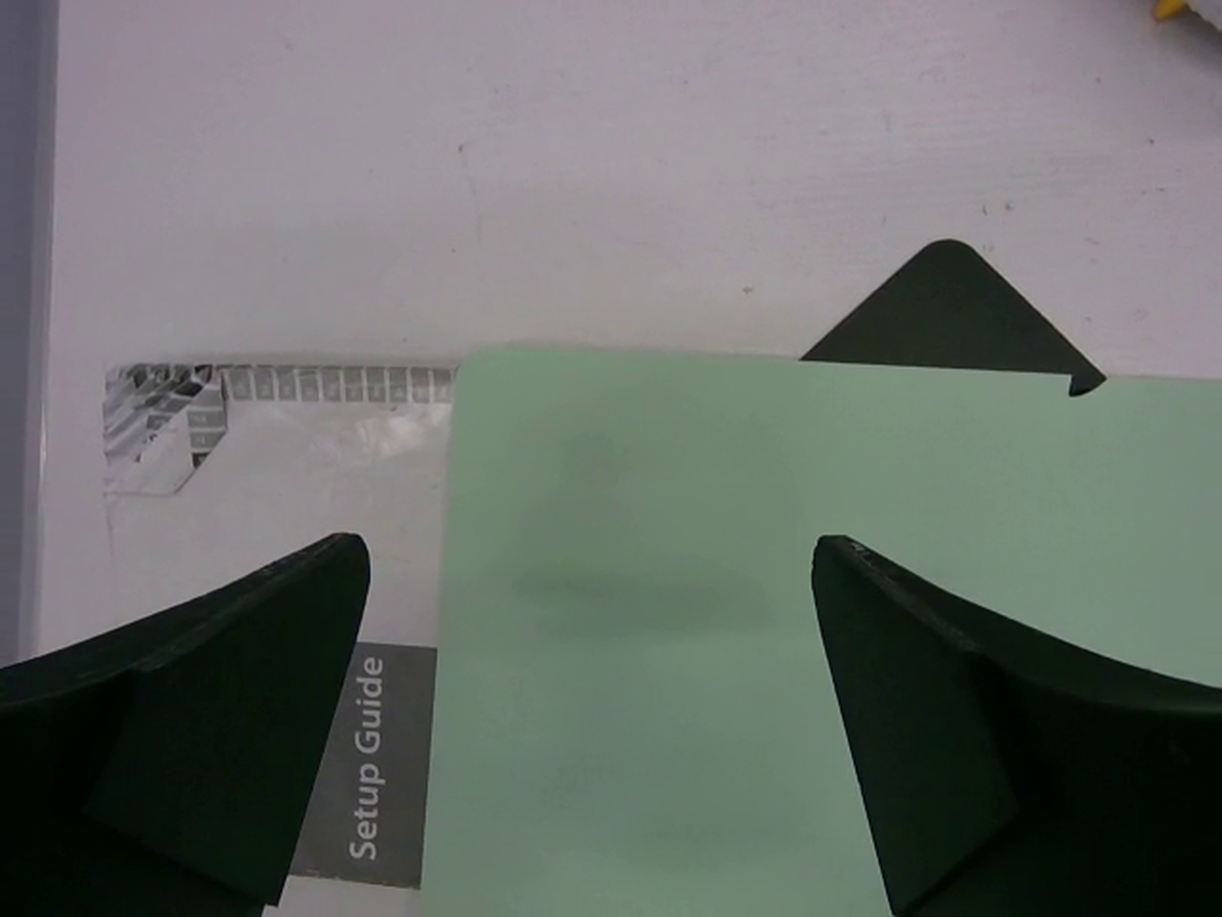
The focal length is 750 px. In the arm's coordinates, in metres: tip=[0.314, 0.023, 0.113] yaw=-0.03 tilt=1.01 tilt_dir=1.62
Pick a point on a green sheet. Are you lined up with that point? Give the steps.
Green sheet: at (642, 753)
Going straight down, the gripper lands at: (639, 553)
Error right in the picture ≈ 0.000 m
Error up in the picture ≈ -0.065 m
Picture right, in the arm's axes = (cos(yaw), sin(yaw)) = (cos(-0.03), sin(-0.03)) = (1.000, -0.030)
Picture up, in the arm's axes = (-sin(yaw), cos(yaw)) = (0.030, 1.000)
Move = error right × picture right + error up × picture up = 0.000 × (1.000, -0.030) + (-0.065) × (0.030, 1.000) = (-0.002, -0.065) m
Target = tip + move = (0.314, 0.023) + (-0.002, -0.065) = (0.312, -0.042) m
Length of the move = √((-0.002)² + (-0.065)²) = 0.065 m
Lined up (within 0.02 m)? 0.065 ≥ 0.02, so no
